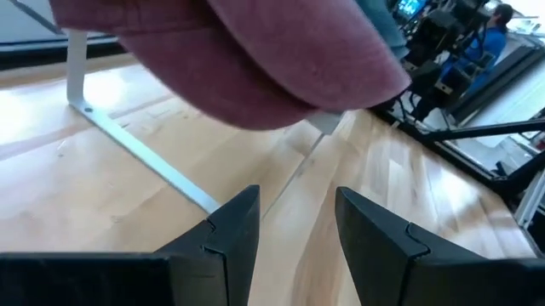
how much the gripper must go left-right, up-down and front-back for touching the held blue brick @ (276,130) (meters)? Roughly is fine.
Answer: No held blue brick visible
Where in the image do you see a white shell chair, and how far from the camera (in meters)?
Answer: Not in this picture
Point to the maroon hat, then give the depth in meters.
Answer: (255,59), 0.15 m
